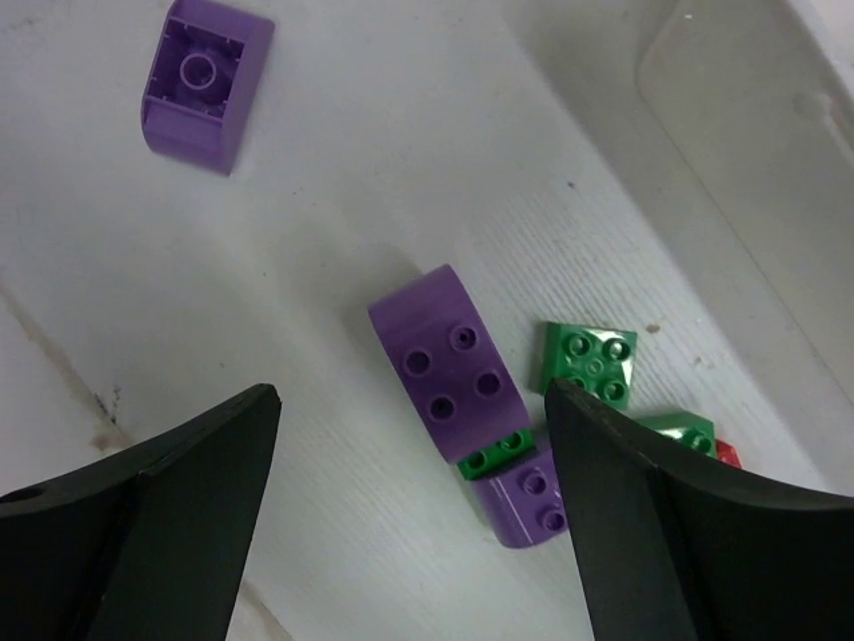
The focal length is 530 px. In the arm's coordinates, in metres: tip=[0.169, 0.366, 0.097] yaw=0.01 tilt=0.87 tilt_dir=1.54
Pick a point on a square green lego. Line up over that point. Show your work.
Square green lego: at (591, 357)
Spot straight below the gripper: (410, 384)
Error right in the picture ≈ 0.072 m
Error up in the picture ≈ 0.004 m
Picture right, in the arm's axes = (cos(yaw), sin(yaw)) = (cos(0.01), sin(0.01)) = (1.000, 0.010)
Picture up, in the arm's axes = (-sin(yaw), cos(yaw)) = (-0.010, 1.000)
Move = error right × picture right + error up × picture up = 0.072 × (1.000, 0.010) + 0.004 × (-0.010, 1.000) = (0.072, 0.005) m
Goal = tip + move = (0.169, 0.366) + (0.072, 0.005) = (0.241, 0.371) m
Distance to move = √(0.072² + 0.005²) = 0.072 m
Lined up already (within 0.02 m)? 0.072 ≥ 0.02, so no
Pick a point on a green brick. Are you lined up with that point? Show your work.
Green brick: at (686, 428)
Spot straight below the gripper: (410, 384)
Error right in the picture ≈ 0.111 m
Error up in the picture ≈ -0.024 m
Picture right, in the arm's axes = (cos(yaw), sin(yaw)) = (cos(0.01), sin(0.01)) = (1.000, 0.010)
Picture up, in the arm's axes = (-sin(yaw), cos(yaw)) = (-0.010, 1.000)
Move = error right × picture right + error up × picture up = 0.111 × (1.000, 0.010) + (-0.024) × (-0.010, 1.000) = (0.111, -0.023) m
Goal = tip + move = (0.169, 0.366) + (0.111, -0.023) = (0.280, 0.343) m
Distance to move = √(0.111² + (-0.023)²) = 0.113 m
Lined up (within 0.02 m)? 0.113 ≥ 0.02, so no
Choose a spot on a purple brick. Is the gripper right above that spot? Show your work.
Purple brick: at (521, 500)
Spot straight below the gripper: (410, 384)
Error right in the picture ≈ 0.042 m
Error up in the picture ≈ -0.048 m
Picture right, in the arm's axes = (cos(yaw), sin(yaw)) = (cos(0.01), sin(0.01)) = (1.000, 0.010)
Picture up, in the arm's axes = (-sin(yaw), cos(yaw)) = (-0.010, 1.000)
Move = error right × picture right + error up × picture up = 0.042 × (1.000, 0.010) + (-0.048) × (-0.010, 1.000) = (0.042, -0.048) m
Goal = tip + move = (0.169, 0.366) + (0.042, -0.048) = (0.211, 0.318) m
Distance to move = √(0.042² + (-0.048)²) = 0.064 m
Lined up (within 0.02 m)? 0.064 ≥ 0.02, so no
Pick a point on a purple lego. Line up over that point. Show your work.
Purple lego: at (215, 46)
Spot straight below the gripper: (410, 384)
Error right in the picture ≈ -0.070 m
Error up in the picture ≈ 0.123 m
Picture right, in the arm's axes = (cos(yaw), sin(yaw)) = (cos(0.01), sin(0.01)) = (1.000, 0.010)
Picture up, in the arm's axes = (-sin(yaw), cos(yaw)) = (-0.010, 1.000)
Move = error right × picture right + error up × picture up = -0.070 × (1.000, 0.010) + 0.123 × (-0.010, 1.000) = (-0.071, 0.122) m
Goal = tip + move = (0.169, 0.366) + (-0.071, 0.122) = (0.098, 0.488) m
Distance to move = √((-0.071)² + 0.122²) = 0.141 m
Lined up already (within 0.02 m)? 0.141 ≥ 0.02, so no
